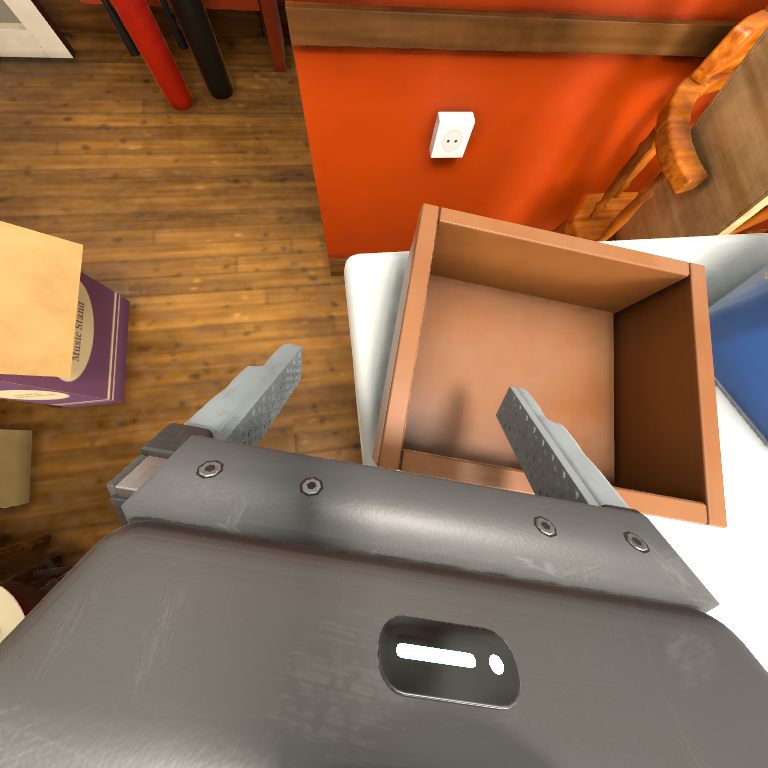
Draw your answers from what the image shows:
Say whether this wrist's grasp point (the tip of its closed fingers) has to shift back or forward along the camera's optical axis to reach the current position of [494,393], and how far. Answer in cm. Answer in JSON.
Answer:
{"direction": "forward", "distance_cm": 6.9}

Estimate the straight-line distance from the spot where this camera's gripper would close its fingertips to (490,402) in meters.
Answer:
0.100

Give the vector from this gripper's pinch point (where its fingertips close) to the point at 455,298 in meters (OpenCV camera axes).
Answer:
(0.049, -0.071, 0.083)

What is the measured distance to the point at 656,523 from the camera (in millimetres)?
223

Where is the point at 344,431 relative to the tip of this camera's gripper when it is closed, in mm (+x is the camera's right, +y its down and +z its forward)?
(-159, 179, 896)

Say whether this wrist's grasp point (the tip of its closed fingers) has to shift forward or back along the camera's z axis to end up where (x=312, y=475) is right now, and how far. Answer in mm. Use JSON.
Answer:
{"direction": "back", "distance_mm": 92}

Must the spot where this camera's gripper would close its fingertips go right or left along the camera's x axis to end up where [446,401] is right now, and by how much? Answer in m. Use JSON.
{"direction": "right", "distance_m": 0.038}

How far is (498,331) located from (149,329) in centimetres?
130.1

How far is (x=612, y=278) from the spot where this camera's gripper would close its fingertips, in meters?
0.181

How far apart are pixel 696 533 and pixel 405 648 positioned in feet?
1.056

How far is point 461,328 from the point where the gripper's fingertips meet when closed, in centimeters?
10.4

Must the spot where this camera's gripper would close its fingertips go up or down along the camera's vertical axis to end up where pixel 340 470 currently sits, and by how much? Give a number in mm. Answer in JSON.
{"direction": "down", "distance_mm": 20}

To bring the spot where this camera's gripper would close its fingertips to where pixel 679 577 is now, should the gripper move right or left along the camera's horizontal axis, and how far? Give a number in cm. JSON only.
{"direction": "right", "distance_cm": 4.8}

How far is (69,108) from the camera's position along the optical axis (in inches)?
48.42

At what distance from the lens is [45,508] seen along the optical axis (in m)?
0.916

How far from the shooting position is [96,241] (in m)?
1.116

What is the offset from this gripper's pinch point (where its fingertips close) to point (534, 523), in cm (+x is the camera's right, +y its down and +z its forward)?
(2.2, 3.1, -9.2)

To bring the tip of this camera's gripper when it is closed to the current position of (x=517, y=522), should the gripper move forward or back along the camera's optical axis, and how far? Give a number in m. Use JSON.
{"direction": "back", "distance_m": 0.093}

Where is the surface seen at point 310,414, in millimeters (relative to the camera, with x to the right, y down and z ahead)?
(-276, 115, 1050)

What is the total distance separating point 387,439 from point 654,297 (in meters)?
0.233
